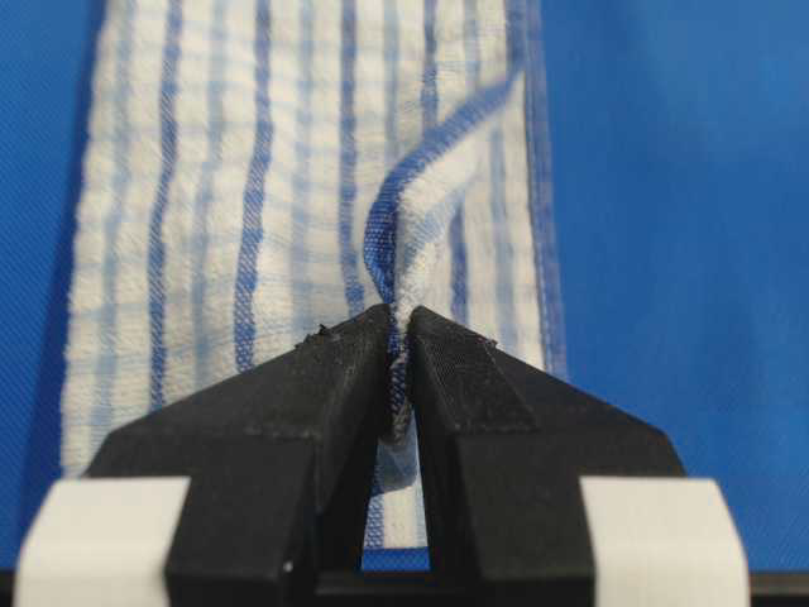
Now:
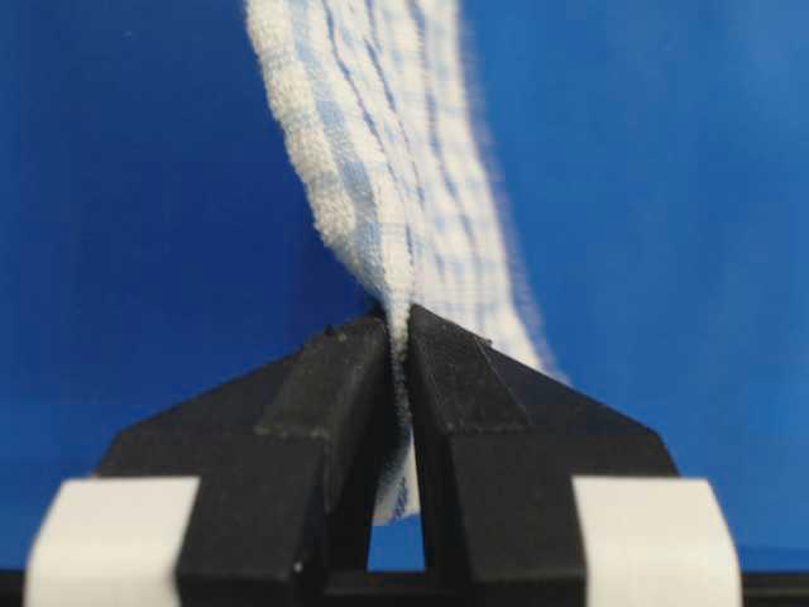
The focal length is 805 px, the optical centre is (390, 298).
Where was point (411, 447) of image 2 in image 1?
moved
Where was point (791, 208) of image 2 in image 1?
[714, 230]
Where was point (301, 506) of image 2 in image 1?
on the gripper
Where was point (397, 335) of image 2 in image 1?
moved
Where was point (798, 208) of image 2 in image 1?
[721, 230]
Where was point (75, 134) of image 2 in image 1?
out of view
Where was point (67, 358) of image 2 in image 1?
out of view
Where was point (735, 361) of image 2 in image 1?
[668, 399]
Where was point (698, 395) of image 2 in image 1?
hidden
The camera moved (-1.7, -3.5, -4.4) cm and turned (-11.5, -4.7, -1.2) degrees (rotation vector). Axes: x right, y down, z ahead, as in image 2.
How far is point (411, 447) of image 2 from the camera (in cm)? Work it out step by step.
In image 1: it moved, so can't triangulate
Depth by eye ≈ 14.4 cm
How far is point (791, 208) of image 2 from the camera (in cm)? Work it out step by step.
In image 1: (714, 230)
Lens distortion: small
Without the rotation = (714, 230) rotated by (11.5, 4.7, 1.2) degrees = (811, 64)
Parallax in y = 64 - 208 = -144 px
Pixels from centre = 64 - 298 = -234 px
Depth = (focal length × move down - pixels from centre × move ahead) / parallax = (805 × (-3.5) - (-234) × (-4.4)) / (-144) = (-2817.5 - 1029.6) / (-144) = -3847.1 / (-144) = 26.7 cm
